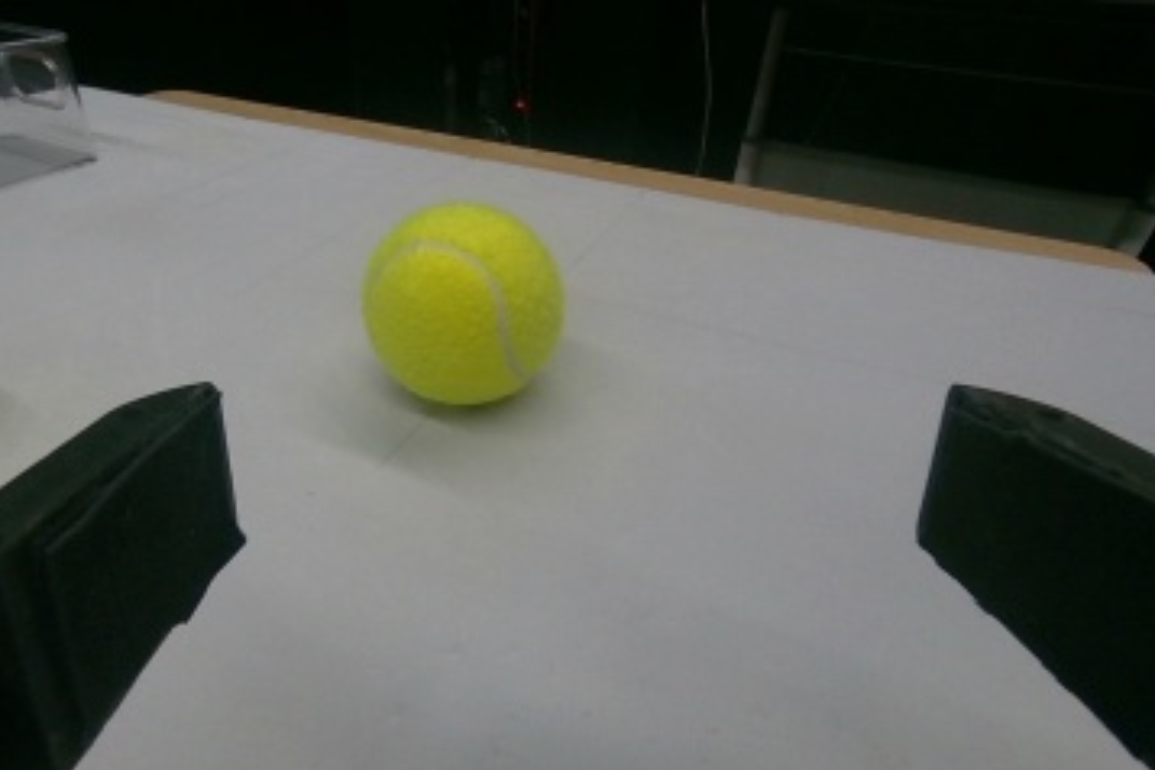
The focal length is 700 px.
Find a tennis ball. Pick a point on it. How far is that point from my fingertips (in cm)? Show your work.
Where the fingertips would meet: at (571, 441), depth ≈ 11.2 cm
Tennis ball: at (464, 305), depth ≈ 20.6 cm
Forward = object depth - fingertip depth = 20.6 - 11.2 = 9.4 cm
Right of the fingertips ≈ -2.4 cm
Down from the fingertips ≈ -3.3 cm
Straight-line distance = √(forward² + right² + down²) = √(9.4² + (-2.4)² + (-3.3)²) = 10.2 cm
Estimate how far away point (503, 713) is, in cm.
15.5
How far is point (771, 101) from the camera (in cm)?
147.0
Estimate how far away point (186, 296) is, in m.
0.304
